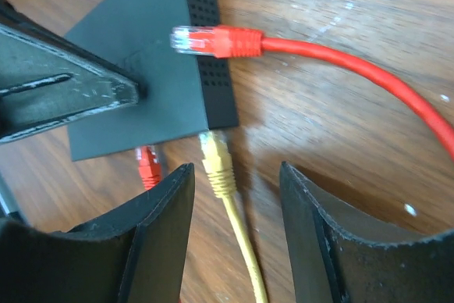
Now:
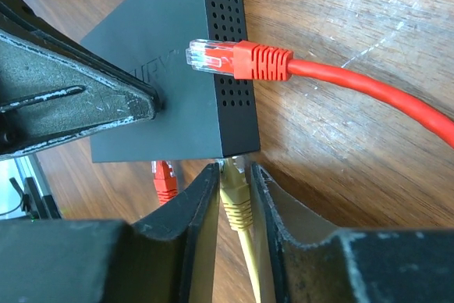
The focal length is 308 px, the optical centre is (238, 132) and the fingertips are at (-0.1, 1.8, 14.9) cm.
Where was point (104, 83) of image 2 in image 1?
[91, 71]
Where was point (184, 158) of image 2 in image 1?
[169, 139]
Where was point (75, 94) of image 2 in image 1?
[62, 82]
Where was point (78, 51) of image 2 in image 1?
[64, 42]
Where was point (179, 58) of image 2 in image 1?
[162, 46]
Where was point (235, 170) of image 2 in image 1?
[217, 142]
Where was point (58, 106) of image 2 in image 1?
[45, 94]
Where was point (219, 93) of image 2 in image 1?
[202, 73]
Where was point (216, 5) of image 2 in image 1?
out of view
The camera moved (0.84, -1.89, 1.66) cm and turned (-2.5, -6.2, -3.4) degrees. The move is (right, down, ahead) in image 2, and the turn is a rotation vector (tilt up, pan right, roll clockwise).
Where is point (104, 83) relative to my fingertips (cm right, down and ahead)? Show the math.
In image 1: (91, 71)
Lens distortion: small
Corrected for the turn = (91, 71) rotated by (2.5, 6.2, 3.4) degrees = (133, 52)
Shift in y = 52 − 83 = -31 px
Pixels from centre = 52 − 132 = -80 px
Depth = (focal length × move down − pixels from centre × move ahead) / shift = (308 × (-1.89) − (-80) × 1.66) / (-31) = (-582.12 − (-132.8)) / (-31) = -449.32 / (-31) = 14.5 cm
Right of the camera = (x − centre x) × depth / focal length = (104 − 238) × 14.5 / 308 = -6.3 cm
Down from the camera = (y − centre y) × depth / focal length = (83 − 132) × 14.5 / 308 = -2.3 cm
From the fingertips = (right, down, depth) − fingertips = (-6.3, -2.3, 14.5) − (-0.1, 1.8, 14.9) = (-6.2, -4.1, -0.4) cm
Would closing now pinch that exact spot? no
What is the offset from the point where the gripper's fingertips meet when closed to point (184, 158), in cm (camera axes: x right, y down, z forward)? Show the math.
In image 1: (169, 139)
Lens distortion: small
Corrected for the turn = (169, 139) rotated by (2.5, 6.2, 3.4) degrees = (203, 122)
Shift in y = 122 − 158 = -36 px
Pixels from centre = 122 − 132 = -10 px
Depth = (focal length × move down − pixels from centre × move ahead) / shift = (308 × (-1.89) − (-10) × 1.66) / (-36) = (-582.12 − (-16.6)) / (-36) = -565.52 / (-36) = 15.7 cm
Right of the camera = (x − centre x) × depth / focal length = (184 − 238) × 15.7 / 308 = -2.8 cm
Down from the camera = (y − centre y) × depth / focal length = (158 − 132) × 15.7 / 308 = 1.3 cm
From the fingertips = (right, down, depth) − fingertips = (-2.8, 1.3, 15.7) − (-0.1, 1.8, 14.9) = (-2.7, -0.5, 0.8) cm
Would closing now pinch that exact spot? maybe
